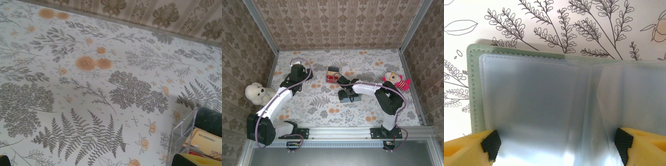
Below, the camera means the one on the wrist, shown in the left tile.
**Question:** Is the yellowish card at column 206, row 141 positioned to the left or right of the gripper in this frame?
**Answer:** Should be right.

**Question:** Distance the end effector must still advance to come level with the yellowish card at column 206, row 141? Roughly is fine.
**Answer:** That'd be 12 centimeters.

